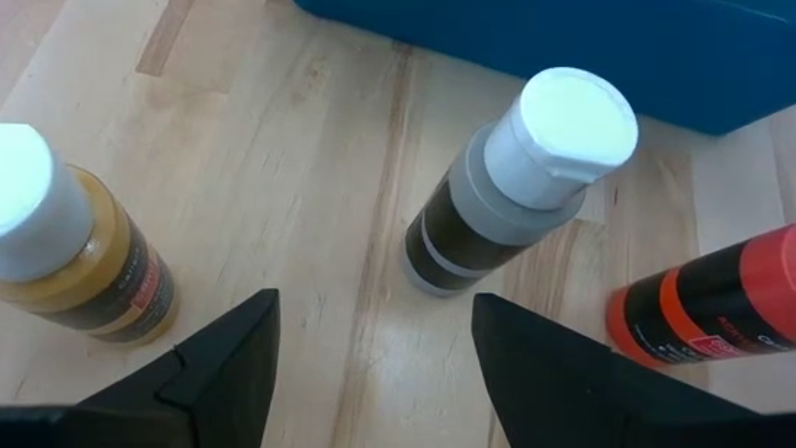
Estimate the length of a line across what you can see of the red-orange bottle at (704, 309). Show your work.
True span ≈ 3.4 cm
Edges: (698, 258), (711, 360)
Apparent span = √((711 - 698)² + (360 - 258)²) = 103 px
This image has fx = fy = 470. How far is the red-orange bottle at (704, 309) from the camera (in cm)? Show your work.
Depth = focal length · true span / apparent span = 470 · 3.4 / 103 = 15.5 cm
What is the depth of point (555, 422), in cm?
7.4
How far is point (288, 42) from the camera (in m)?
0.23
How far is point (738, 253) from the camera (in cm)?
13.9
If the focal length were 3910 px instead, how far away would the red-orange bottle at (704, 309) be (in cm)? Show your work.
Depth = focal length · true span / apparent span = 3910 · 3.4 / 103 = 129.1 cm
